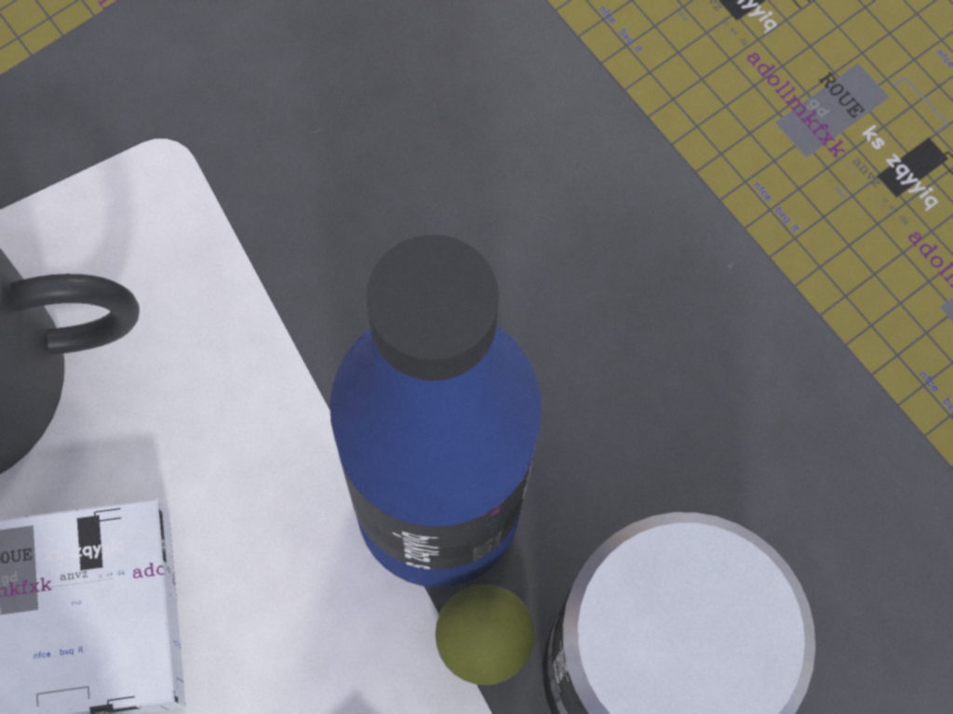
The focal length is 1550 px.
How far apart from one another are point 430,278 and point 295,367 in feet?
0.795

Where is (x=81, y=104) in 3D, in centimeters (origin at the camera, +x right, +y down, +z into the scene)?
(-15.7, -10.1, 61.8)

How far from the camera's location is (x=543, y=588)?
0.564 metres

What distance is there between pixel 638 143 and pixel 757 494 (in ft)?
0.484

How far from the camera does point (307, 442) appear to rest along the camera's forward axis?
22.76 inches

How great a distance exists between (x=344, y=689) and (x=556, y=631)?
0.326 ft

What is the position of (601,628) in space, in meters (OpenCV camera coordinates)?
(0.036, 0.079, 0.451)

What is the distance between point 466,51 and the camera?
628 millimetres

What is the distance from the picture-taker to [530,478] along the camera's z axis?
1.890 ft

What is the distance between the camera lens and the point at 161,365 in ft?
1.922

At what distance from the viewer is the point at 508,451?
0.424 m

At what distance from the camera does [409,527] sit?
460mm

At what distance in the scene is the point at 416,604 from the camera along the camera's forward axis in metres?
0.561

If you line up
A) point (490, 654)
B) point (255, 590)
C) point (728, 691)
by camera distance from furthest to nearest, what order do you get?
point (255, 590) > point (490, 654) > point (728, 691)

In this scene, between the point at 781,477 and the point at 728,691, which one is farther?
the point at 781,477

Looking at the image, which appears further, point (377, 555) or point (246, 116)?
point (246, 116)

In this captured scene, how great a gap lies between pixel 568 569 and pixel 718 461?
2.74 inches
